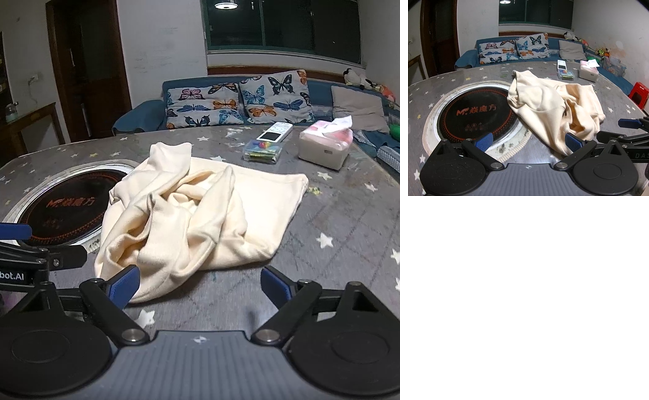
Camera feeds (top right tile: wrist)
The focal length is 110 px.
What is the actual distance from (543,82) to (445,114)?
12.49 inches

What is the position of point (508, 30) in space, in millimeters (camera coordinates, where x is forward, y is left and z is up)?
(1968, 439, 1601)

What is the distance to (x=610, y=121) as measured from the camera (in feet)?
0.82

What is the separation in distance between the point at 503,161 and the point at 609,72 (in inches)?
84.35

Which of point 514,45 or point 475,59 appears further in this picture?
point 514,45

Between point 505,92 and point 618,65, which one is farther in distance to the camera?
point 618,65

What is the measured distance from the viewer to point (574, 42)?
1.95 m

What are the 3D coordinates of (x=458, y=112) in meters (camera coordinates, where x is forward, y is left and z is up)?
(0.261, 0.193, -0.016)

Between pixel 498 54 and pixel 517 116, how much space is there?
162.6 centimetres

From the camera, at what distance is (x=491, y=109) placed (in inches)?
10.91

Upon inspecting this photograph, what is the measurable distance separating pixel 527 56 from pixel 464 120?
1758mm

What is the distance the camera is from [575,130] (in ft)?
0.65

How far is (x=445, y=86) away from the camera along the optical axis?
0.36 meters

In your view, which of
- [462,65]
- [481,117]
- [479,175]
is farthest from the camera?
[462,65]

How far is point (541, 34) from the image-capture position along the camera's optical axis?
1730mm

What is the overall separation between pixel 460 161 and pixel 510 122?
190mm

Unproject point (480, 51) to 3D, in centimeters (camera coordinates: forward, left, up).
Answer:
(155.9, 80.2, 90.2)

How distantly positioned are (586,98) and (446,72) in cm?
275.0

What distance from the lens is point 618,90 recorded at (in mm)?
405

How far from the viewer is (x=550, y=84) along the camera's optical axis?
35.9cm

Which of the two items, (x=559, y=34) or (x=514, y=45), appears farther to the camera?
(x=559, y=34)

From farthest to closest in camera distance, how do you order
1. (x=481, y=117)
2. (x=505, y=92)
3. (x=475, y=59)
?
(x=475, y=59) → (x=505, y=92) → (x=481, y=117)

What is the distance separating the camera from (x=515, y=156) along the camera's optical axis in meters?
0.18
